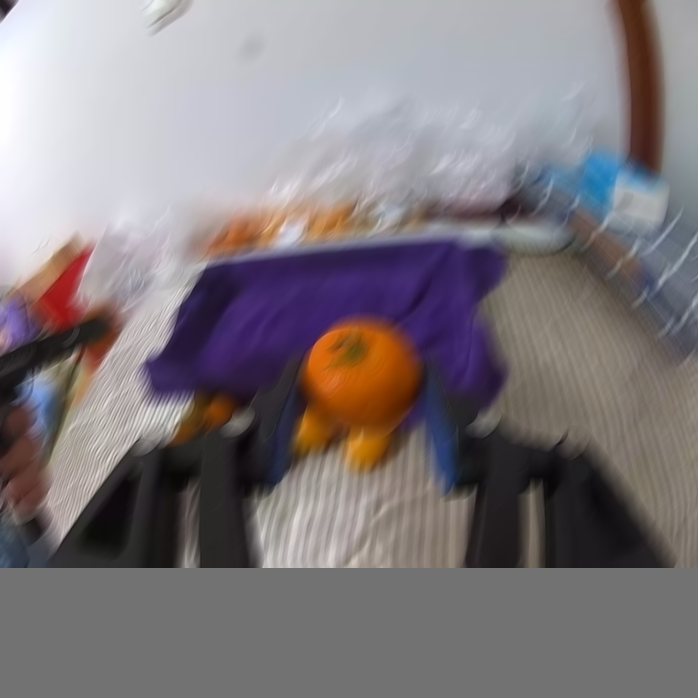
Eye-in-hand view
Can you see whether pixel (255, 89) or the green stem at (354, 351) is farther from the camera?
I'd go with pixel (255, 89).
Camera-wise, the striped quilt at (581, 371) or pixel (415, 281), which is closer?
The striped quilt at (581, 371), it seems.
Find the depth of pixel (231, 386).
Looks like 25.0 cm.
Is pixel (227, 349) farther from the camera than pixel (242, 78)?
No
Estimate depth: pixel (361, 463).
It's roughly 19.4 cm from the lens.
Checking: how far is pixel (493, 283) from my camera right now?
Roughly 31.2 cm.
